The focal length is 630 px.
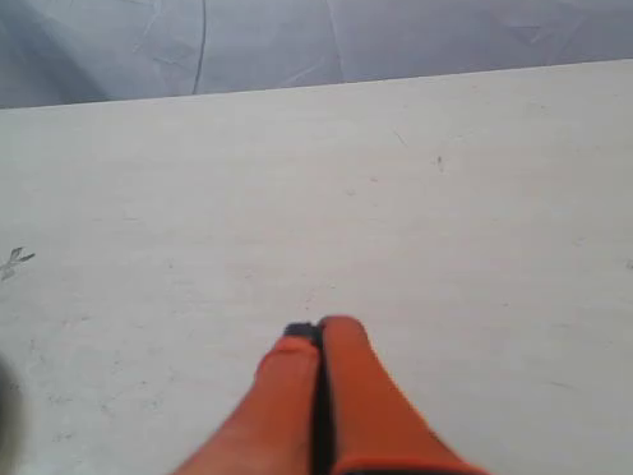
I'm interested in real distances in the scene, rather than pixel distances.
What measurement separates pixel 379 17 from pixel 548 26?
0.644 ft

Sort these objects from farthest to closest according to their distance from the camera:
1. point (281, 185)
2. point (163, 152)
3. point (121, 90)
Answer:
point (121, 90), point (163, 152), point (281, 185)

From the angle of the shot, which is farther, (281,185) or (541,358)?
(281,185)

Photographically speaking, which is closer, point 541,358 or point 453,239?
point 541,358

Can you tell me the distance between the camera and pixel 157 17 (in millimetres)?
856

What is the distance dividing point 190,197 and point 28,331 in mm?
172

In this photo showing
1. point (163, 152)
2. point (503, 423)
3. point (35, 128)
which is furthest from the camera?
point (35, 128)

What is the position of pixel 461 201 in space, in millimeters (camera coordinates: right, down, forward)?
(108, -27, 469)

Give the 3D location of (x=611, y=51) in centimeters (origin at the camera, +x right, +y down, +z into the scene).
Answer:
(33.8, -21.3, 71.0)

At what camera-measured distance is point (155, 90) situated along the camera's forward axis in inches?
37.08

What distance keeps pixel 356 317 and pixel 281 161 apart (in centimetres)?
22.7

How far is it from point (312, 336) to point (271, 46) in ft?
2.53

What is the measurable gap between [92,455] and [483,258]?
0.26 m

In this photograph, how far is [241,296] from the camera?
1.415 feet

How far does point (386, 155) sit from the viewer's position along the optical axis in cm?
54.7

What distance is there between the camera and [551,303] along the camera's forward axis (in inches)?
14.58

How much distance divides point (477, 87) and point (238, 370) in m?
0.39

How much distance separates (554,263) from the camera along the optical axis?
1.299ft

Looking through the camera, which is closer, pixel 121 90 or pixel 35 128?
pixel 35 128

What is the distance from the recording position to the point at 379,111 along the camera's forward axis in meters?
0.62

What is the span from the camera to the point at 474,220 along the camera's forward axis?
44.8 centimetres

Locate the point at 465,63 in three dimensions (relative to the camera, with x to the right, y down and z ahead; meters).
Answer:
(0.184, -0.215, 0.766)

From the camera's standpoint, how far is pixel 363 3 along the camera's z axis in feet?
2.47
